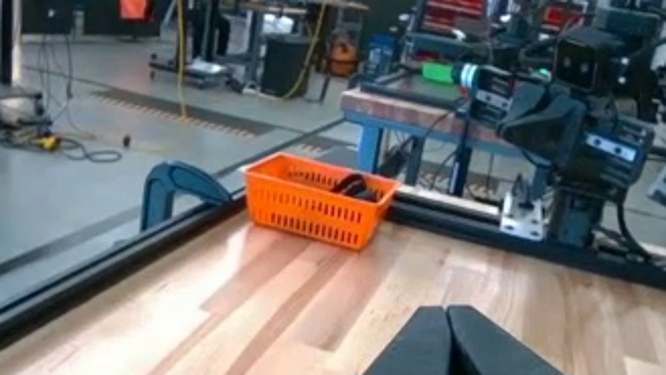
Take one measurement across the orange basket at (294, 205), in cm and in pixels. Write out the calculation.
Real span ≈ 14.4 cm
Edges: (245, 182), (381, 216)
Apparent span = sqrt((381 - 245)^2 + (216 - 182)^2) = 140 px
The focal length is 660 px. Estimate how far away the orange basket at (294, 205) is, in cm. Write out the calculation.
Distance from the camera = focal length * real span / apparent span = 660 * 14.4 / 140 = 67.9 cm
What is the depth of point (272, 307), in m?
0.532
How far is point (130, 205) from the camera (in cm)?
305.3
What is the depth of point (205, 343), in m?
0.459
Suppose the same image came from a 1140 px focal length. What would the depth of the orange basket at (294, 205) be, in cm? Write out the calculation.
Distance from the camera = focal length * real span / apparent span = 1140 * 14.4 / 140 = 117.3 cm
